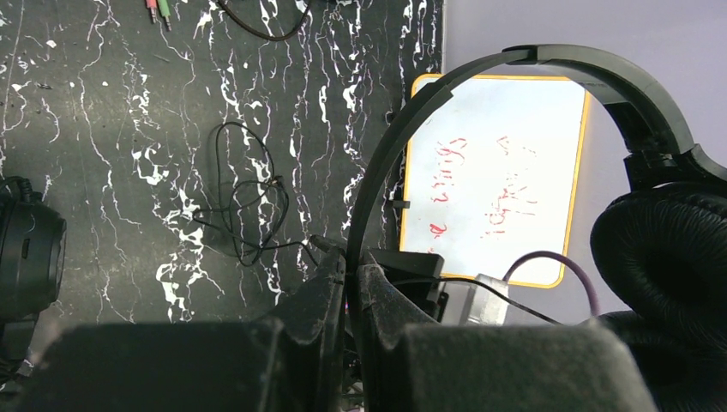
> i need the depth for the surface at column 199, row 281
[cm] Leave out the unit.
45.8
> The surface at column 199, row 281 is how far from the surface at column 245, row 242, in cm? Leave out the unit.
7.4
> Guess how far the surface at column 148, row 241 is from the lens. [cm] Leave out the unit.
41.3
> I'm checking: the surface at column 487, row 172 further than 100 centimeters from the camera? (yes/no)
No
